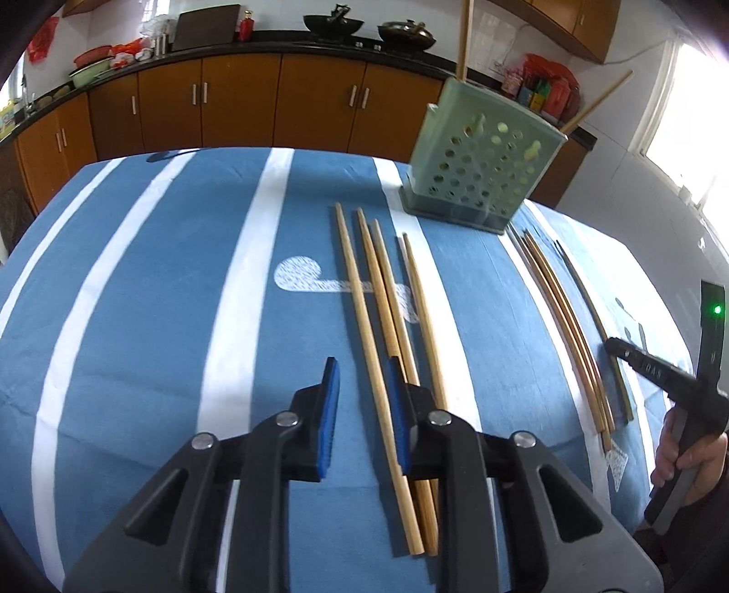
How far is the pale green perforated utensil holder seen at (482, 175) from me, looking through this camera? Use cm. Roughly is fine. 24 centimeters or so.
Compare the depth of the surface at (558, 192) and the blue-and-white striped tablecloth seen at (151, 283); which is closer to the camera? The blue-and-white striped tablecloth seen at (151, 283) is nearer.
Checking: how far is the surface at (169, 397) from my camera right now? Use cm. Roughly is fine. The depth is 12 centimeters.
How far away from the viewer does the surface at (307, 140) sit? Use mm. Approximately 1202 millimeters.
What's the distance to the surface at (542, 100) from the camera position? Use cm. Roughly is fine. 125 centimeters.
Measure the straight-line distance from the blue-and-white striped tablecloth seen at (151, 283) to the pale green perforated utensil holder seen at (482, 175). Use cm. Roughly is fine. approx 30 centimeters
